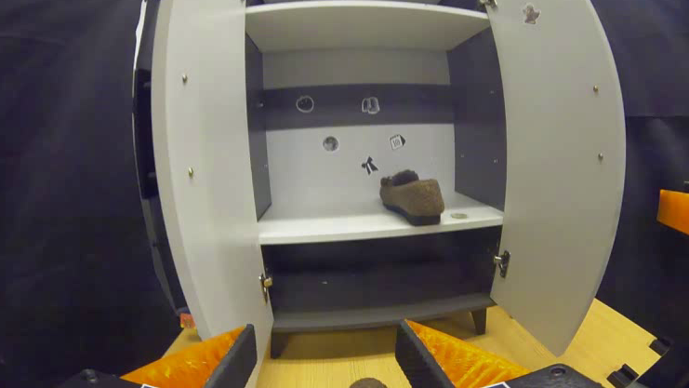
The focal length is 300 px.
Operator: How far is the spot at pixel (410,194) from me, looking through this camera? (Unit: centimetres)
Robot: 49.1 cm
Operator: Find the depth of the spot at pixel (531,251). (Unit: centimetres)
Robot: 41.4 cm
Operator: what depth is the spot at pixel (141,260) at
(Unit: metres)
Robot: 0.861 m
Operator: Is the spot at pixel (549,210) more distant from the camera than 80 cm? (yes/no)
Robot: no
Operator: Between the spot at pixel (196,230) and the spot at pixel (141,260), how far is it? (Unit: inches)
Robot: 34.9 in
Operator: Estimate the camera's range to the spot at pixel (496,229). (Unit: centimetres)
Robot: 52.7 cm
